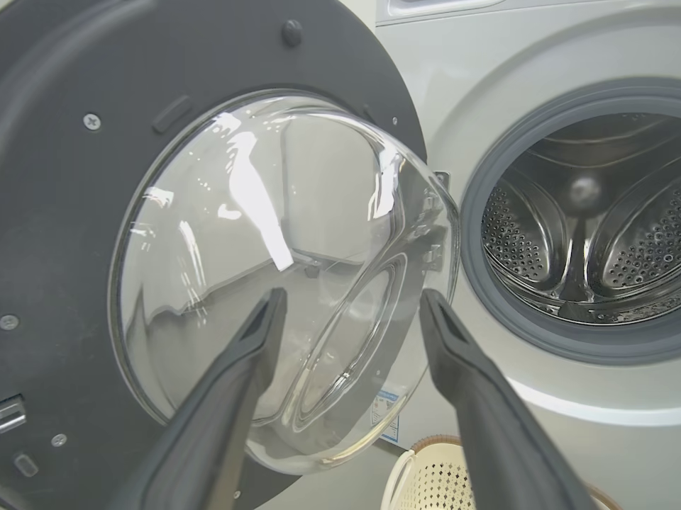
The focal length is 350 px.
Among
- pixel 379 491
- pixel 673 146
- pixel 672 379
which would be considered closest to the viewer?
pixel 673 146

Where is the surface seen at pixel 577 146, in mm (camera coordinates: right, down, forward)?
(265, -121, 379)

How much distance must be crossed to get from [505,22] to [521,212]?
218mm

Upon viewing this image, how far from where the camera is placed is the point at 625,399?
427 mm

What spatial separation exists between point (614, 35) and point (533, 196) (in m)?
0.182

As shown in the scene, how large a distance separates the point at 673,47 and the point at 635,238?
20.2 centimetres

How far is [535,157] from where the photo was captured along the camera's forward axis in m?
0.406

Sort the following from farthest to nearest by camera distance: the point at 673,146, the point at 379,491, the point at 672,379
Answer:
the point at 379,491, the point at 672,379, the point at 673,146

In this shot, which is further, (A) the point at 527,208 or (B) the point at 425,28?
(A) the point at 527,208

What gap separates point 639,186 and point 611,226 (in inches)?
2.10

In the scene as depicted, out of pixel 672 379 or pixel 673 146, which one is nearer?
pixel 673 146

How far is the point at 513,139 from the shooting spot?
0.394 m

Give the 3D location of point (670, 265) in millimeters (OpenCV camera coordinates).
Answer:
(376, 12, 379)

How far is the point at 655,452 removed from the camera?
0.422 metres

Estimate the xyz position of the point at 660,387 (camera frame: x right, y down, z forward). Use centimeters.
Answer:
(38.6, 16.1, 40.4)

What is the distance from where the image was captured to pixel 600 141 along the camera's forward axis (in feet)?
1.197

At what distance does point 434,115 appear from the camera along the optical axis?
1.354 ft

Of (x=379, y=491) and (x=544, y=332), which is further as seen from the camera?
(x=379, y=491)

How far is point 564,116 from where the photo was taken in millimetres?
365

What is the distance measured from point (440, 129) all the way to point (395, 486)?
0.454m

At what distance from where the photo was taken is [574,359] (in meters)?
0.453

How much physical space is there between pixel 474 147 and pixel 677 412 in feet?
1.308

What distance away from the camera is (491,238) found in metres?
0.456
